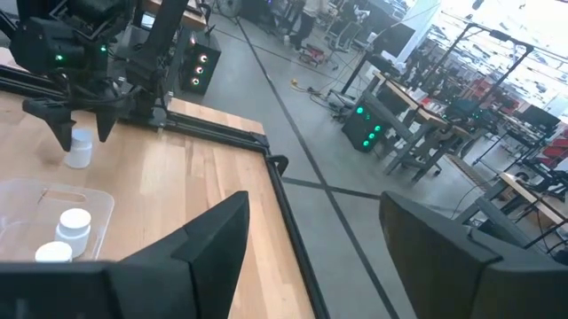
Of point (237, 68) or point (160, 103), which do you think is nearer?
point (160, 103)

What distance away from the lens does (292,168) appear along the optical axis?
8.964 feet

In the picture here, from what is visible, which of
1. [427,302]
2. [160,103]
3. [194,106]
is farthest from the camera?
[194,106]

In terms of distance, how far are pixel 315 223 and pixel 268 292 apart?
1.757m

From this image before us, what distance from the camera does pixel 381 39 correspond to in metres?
4.433

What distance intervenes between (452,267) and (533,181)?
11.900ft

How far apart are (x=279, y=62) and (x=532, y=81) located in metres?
3.765

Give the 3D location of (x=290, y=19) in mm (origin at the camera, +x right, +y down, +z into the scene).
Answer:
(153, -2663, 5530)

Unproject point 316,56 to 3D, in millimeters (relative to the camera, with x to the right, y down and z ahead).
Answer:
(644, -1938, 5486)

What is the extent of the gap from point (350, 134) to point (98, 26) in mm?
3751

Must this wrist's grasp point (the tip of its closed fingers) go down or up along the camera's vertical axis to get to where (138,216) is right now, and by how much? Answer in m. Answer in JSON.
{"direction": "down", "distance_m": 0.095}

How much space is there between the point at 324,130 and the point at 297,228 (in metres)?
3.238

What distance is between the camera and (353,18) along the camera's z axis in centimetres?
506.2

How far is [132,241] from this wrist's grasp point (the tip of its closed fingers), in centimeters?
49.4

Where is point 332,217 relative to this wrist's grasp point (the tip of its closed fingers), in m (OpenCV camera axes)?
(0.408, 0.492, 2.313)

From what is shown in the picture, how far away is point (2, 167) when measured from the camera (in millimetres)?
493

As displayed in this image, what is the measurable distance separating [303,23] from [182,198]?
5.565 m

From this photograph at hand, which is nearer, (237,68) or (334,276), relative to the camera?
(334,276)

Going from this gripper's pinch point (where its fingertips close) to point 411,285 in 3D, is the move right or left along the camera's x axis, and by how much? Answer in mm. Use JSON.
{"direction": "right", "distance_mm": 27}

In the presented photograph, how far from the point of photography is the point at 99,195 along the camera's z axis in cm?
53.8

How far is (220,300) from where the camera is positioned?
0.244 ft

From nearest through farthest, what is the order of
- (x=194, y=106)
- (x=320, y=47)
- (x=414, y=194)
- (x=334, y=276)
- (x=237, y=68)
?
(x=194, y=106) < (x=334, y=276) < (x=414, y=194) < (x=237, y=68) < (x=320, y=47)

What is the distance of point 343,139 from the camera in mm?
3930

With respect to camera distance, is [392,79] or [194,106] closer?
[194,106]

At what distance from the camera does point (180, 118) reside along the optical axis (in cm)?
83.2

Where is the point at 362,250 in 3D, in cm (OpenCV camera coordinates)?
(63.3, 74.0, 226.9)

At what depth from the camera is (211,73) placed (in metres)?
2.841
